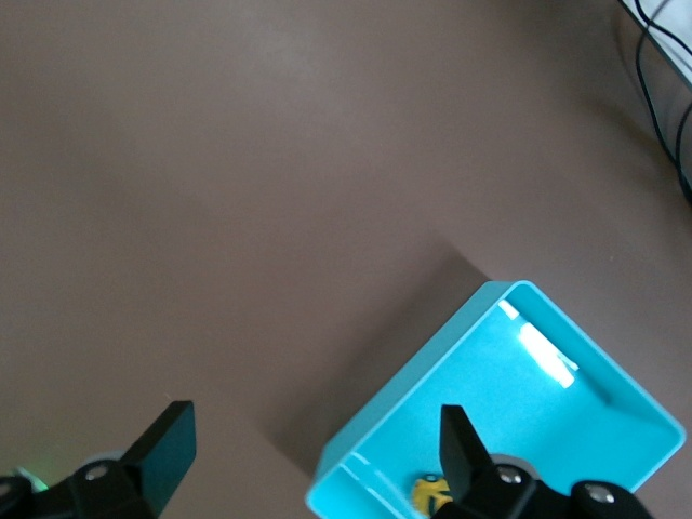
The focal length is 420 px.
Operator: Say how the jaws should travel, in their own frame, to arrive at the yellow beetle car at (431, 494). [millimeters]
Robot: It's 114 millimeters right, 258 millimeters down and 306 millimeters forward.
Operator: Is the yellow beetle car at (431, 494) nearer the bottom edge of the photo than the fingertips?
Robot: Yes.
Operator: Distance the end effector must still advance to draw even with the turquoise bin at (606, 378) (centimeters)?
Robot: Roughly 28.4 centimeters.
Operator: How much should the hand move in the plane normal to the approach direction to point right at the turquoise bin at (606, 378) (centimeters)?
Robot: The alignment correction needed for the turquoise bin at (606, 378) in the end effector's frame is 30.0 centimeters right and 10.5 centimeters down.
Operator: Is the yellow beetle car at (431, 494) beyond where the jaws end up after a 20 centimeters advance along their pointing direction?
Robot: Yes.
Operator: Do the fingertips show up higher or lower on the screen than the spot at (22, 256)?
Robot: In the picture, the fingertips appear lower than the spot at (22, 256).
